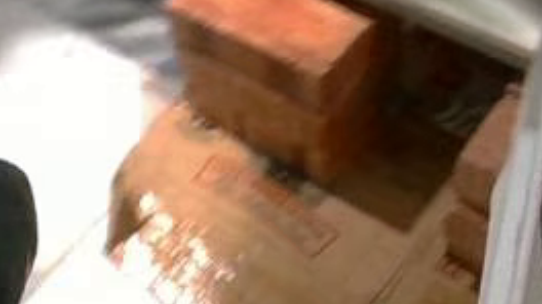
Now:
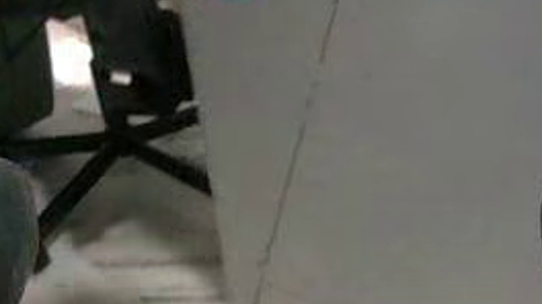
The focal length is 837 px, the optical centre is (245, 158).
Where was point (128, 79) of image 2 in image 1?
out of view
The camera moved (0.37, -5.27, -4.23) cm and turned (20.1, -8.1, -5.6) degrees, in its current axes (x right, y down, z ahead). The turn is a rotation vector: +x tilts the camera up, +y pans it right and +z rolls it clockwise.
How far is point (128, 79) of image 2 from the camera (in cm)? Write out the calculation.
In image 1: out of view, so can't triangulate
Depth ≈ 108.9 cm
